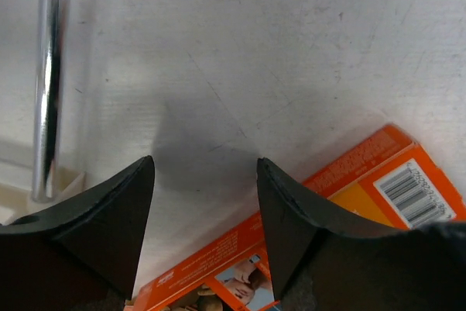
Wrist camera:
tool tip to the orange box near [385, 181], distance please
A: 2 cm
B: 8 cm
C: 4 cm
B: 8 cm
